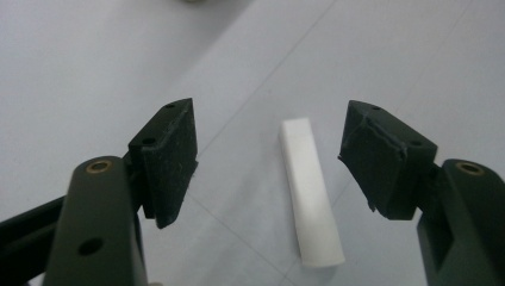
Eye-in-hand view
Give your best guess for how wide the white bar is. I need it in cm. 2.0 cm
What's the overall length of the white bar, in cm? 8.8 cm
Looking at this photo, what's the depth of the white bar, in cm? 14.5 cm
